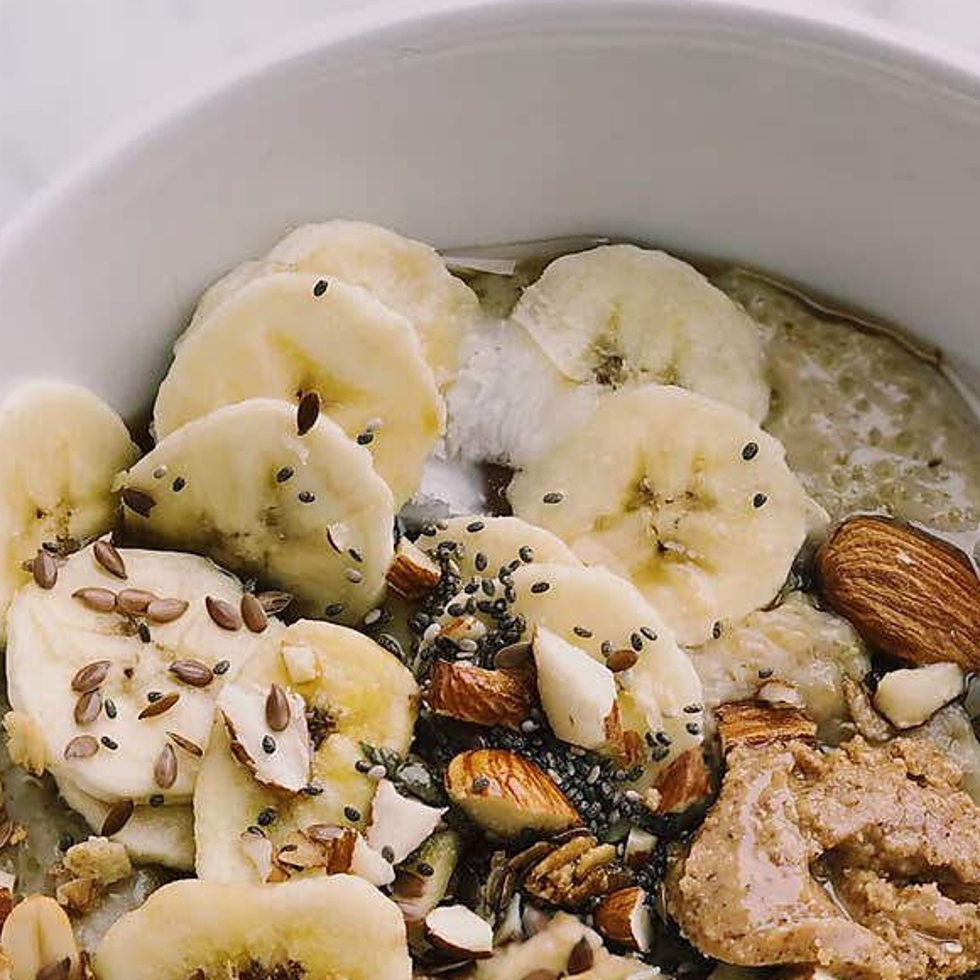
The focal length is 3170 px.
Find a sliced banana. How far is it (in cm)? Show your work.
Location: (261, 938)
Edge pixels: (105, 933), (404, 941)
Size in pixels = √((404 - 105)² + (941 - 933)²) = 299 px
Actual size ≈ 3.2 cm
Depth = focal length × actual size / size in pixels = 3170 × 3.2 / 299 = 33.9 cm
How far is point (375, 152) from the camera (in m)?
0.357
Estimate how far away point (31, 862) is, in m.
0.358
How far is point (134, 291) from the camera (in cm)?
35.6
